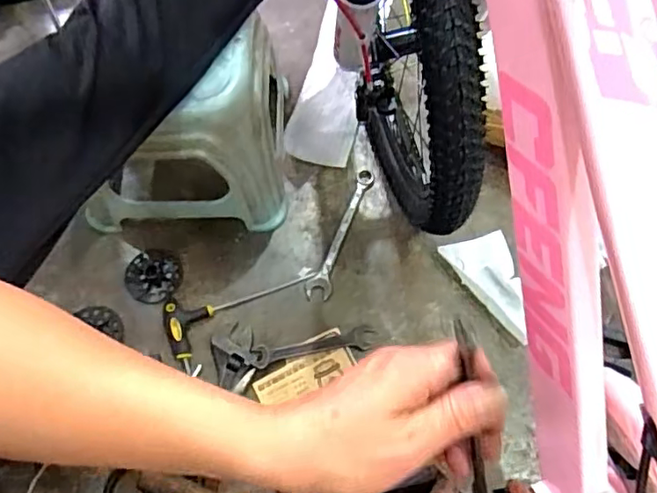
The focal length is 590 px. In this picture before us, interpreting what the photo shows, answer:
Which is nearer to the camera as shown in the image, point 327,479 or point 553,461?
point 327,479

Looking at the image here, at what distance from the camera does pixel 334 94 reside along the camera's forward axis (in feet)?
3.108

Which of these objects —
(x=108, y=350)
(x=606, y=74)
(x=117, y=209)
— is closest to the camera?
(x=606, y=74)

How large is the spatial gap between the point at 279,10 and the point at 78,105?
1.959ft

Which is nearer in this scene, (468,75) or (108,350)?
(108,350)

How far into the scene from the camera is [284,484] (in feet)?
1.000

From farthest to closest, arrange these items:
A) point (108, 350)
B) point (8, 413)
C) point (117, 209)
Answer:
point (117, 209), point (108, 350), point (8, 413)

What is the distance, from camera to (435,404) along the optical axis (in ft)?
1.037

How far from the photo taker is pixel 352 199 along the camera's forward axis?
85.5 centimetres

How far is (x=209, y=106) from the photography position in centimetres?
65.4

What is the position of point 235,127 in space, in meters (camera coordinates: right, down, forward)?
(-0.108, -0.137, 0.679)

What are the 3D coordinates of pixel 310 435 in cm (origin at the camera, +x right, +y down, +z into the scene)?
(-0.9, 9.7, 30.3)

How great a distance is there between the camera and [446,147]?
1.728 ft

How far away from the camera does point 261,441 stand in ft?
0.996

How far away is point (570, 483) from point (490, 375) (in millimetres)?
183

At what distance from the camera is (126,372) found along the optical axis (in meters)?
0.315

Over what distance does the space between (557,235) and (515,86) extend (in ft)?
0.298

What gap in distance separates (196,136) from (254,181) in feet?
0.362

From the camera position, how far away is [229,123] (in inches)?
26.44

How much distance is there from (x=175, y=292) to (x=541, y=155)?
1.839 ft

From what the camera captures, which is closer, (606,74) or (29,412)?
(606,74)

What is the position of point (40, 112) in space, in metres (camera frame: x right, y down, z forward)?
(-0.244, -0.113, 0.500)

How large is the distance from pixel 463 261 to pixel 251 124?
1.130 feet
